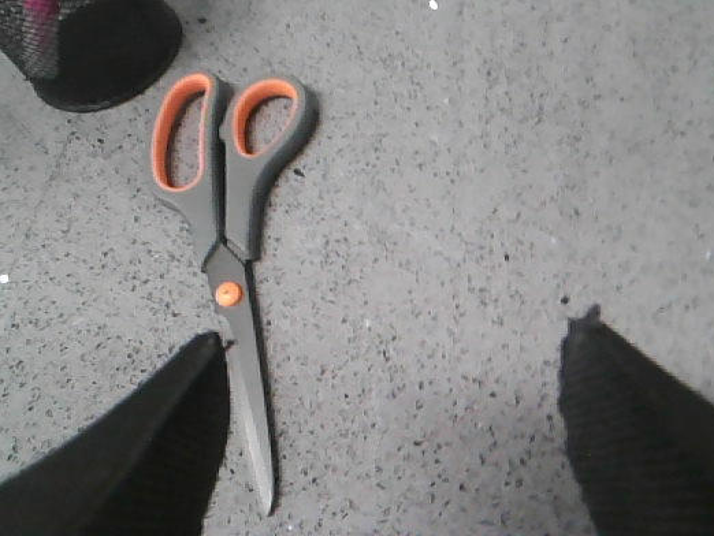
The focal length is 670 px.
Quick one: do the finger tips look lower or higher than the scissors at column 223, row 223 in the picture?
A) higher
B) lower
B) lower

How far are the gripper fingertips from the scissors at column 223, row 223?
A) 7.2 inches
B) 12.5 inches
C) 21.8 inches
A) 7.2 inches

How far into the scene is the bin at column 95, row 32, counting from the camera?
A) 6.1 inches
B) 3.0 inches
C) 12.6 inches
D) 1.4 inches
C) 12.6 inches

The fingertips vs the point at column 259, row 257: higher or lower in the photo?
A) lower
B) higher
A) lower

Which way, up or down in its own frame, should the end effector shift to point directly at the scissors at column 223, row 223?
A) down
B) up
A) down

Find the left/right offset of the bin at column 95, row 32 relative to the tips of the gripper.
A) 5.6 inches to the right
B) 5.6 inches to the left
B) 5.6 inches to the left

